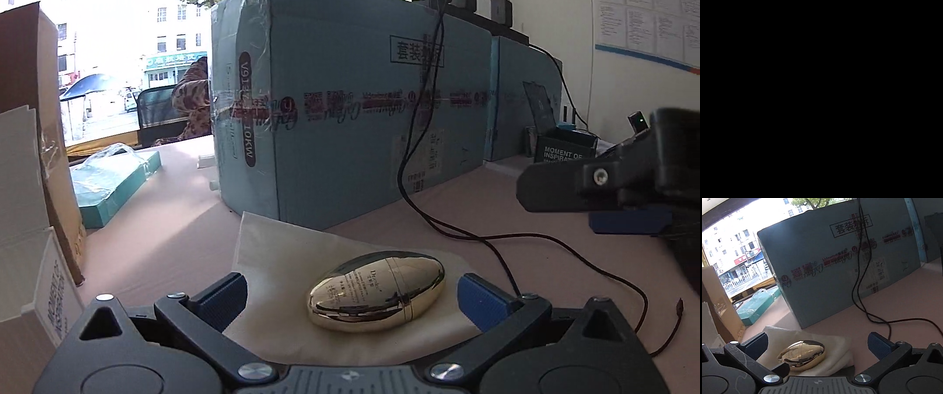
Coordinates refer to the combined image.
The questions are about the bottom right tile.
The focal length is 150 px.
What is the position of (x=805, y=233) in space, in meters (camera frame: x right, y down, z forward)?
(-0.042, -0.157, 0.367)

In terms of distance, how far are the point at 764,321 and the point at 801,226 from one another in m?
0.40

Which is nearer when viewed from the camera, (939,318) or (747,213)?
(939,318)

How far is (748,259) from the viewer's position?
343.7 centimetres

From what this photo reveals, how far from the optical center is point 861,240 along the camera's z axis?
1.341ft

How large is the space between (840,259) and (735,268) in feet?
12.25

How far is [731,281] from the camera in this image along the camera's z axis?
11.165 ft

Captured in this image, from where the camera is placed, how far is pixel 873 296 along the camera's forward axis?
0.46 m

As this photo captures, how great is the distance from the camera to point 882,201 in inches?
15.68

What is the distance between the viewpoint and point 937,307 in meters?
0.29

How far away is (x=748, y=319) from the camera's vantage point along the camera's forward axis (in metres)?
0.59

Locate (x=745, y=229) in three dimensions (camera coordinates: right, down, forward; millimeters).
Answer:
(-1857, -1605, 3174)

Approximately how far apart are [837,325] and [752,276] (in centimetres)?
366.2

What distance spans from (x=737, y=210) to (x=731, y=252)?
1.07 metres

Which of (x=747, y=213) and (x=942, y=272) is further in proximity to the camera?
(x=747, y=213)

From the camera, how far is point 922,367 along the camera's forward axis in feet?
0.18

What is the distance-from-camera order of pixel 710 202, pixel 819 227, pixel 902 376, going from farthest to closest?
pixel 710 202
pixel 819 227
pixel 902 376
